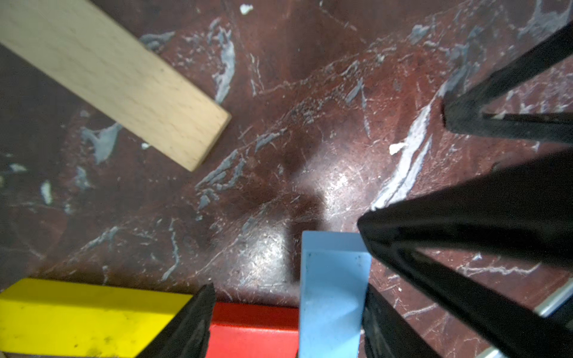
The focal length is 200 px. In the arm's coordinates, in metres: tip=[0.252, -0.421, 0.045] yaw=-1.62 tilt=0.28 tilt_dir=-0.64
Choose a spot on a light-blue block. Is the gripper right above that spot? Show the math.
Light-blue block: at (337, 259)
Going straight down, the gripper lands at: (278, 255)
Error right in the picture ≈ 0.020 m
Error up in the picture ≈ 0.022 m
Picture right, in the arm's axes = (cos(yaw), sin(yaw)) = (cos(-1.62), sin(-1.62)) = (-0.049, -0.999)
Picture up, in the arm's axes = (-sin(yaw), cos(yaw)) = (0.999, -0.049)
Move = error right · picture right + error up · picture up = 0.020 · (-0.049, -0.999) + 0.022 · (0.999, -0.049) = (0.021, -0.021) m
Goal = tip + move = (0.252, -0.421) + (0.021, -0.021) = (0.273, -0.442) m
Length of the move = √(0.021² + (-0.021)²) = 0.030 m
Lined up (within 0.02 m)? 0.030 ≥ 0.02, so no
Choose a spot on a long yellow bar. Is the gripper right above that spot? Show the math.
Long yellow bar: at (58, 318)
Going straight down, the gripper lands at: (278, 255)
Error right in the picture ≈ -0.110 m
Error up in the picture ≈ -0.012 m
Picture right, in the arm's axes = (cos(yaw), sin(yaw)) = (cos(-1.62), sin(-1.62)) = (-0.049, -0.999)
Picture up, in the arm's axes = (-sin(yaw), cos(yaw)) = (0.999, -0.049)
Move = error right · picture right + error up · picture up = -0.110 · (-0.049, -0.999) + (-0.012) · (0.999, -0.049) = (-0.007, 0.110) m
Goal = tip + move = (0.252, -0.421) + (-0.007, 0.110) = (0.245, -0.311) m
Length of the move = √((-0.007)² + 0.110²) = 0.110 m
Lined up (within 0.02 m)? 0.110 ≥ 0.02, so no
